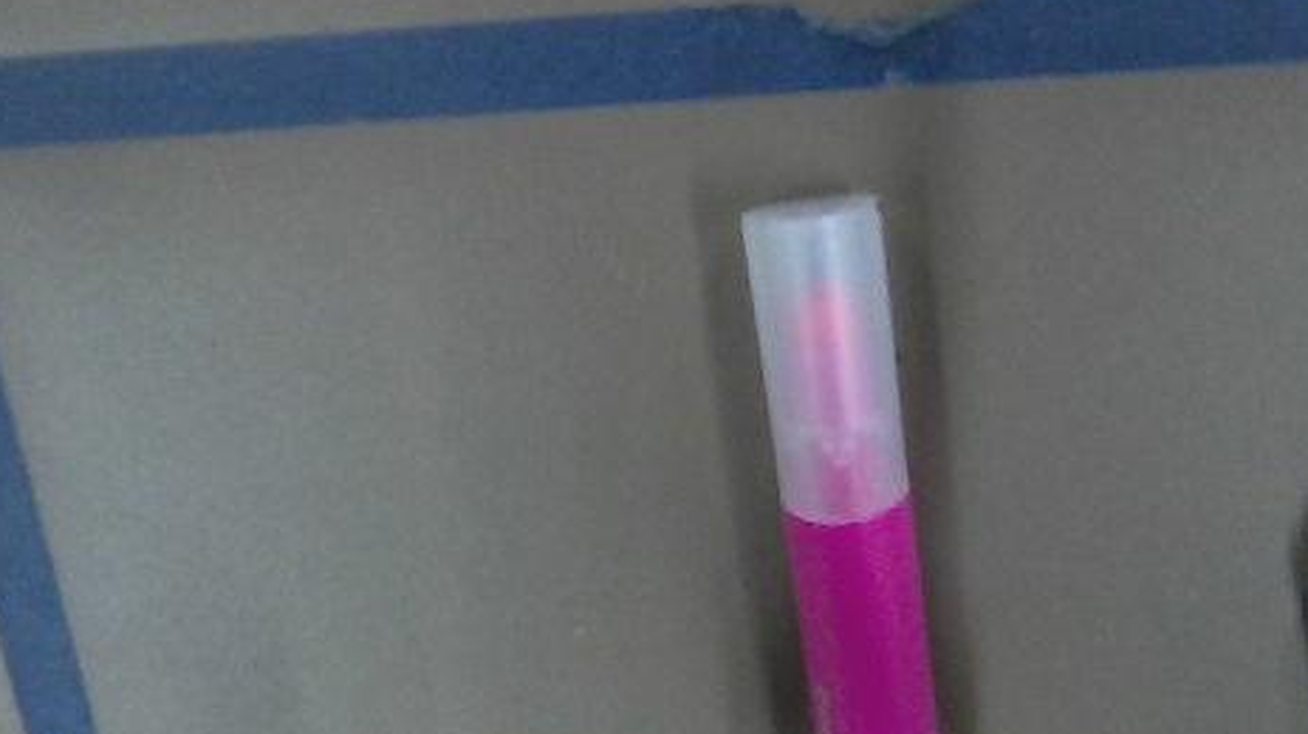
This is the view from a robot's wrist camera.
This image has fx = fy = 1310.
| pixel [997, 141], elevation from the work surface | 0 cm |
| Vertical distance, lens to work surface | 16 cm |
